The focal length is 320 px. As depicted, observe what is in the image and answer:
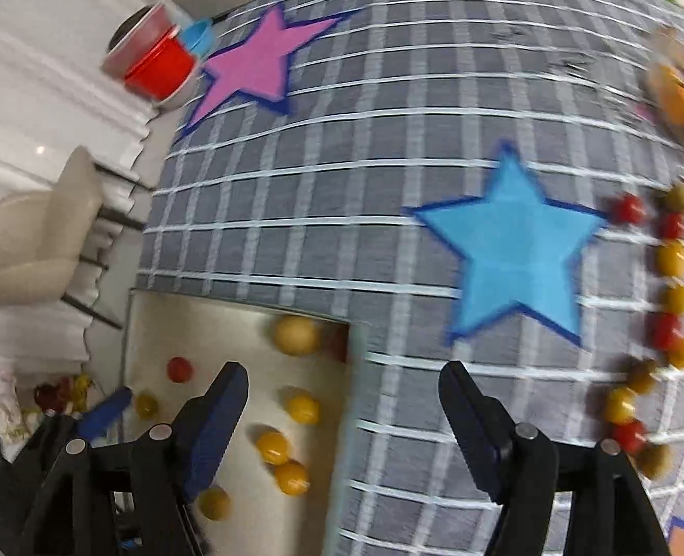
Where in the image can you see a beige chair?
(22, 247)

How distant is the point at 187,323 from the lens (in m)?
0.24

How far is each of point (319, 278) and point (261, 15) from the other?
0.37 metres

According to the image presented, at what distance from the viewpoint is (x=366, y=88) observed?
22.5 cm

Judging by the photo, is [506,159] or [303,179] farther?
[303,179]

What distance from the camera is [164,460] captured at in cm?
6.0

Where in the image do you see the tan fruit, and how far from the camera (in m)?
(297, 335), 0.180 m

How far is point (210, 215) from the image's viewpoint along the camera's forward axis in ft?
0.84

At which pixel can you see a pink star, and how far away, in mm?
[251,66], 286 mm

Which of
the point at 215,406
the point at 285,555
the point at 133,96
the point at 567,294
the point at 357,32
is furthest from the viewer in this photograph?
the point at 133,96

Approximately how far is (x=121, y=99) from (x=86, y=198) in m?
0.86

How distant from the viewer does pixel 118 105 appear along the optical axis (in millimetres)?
1087

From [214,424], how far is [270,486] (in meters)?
0.15

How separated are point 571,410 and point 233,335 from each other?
0.748 feet

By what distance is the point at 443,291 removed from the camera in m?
0.18

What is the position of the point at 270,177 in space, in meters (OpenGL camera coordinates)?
(-0.056, 0.078, -0.239)

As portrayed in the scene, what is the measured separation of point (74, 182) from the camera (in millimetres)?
688

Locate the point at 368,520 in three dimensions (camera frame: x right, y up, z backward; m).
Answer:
(0.017, -0.156, -0.164)

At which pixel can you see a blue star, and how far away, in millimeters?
(511, 247), 169 millimeters

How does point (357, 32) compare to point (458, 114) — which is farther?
point (357, 32)

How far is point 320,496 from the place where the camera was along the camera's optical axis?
0.577ft
